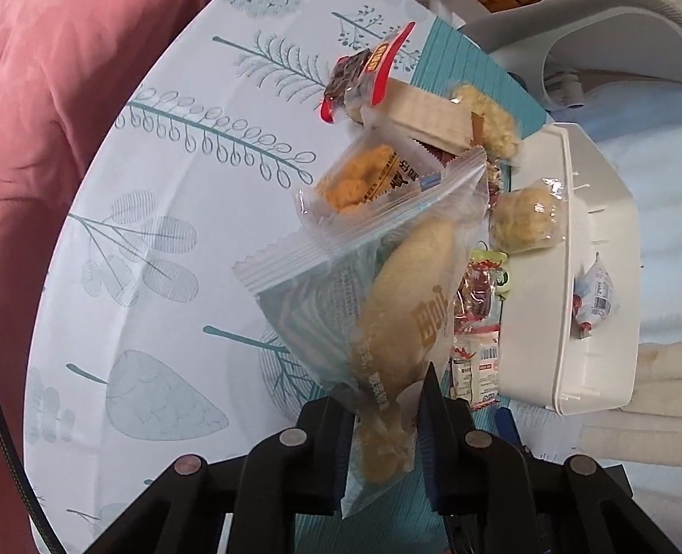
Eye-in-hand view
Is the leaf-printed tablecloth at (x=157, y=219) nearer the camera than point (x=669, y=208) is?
yes
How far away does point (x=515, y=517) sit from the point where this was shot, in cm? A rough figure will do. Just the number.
5
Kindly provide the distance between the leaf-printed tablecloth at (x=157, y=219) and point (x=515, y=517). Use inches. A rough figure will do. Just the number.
9
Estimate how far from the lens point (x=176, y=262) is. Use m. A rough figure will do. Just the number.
0.21
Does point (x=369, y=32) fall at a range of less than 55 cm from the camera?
yes
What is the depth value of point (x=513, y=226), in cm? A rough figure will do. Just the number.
30
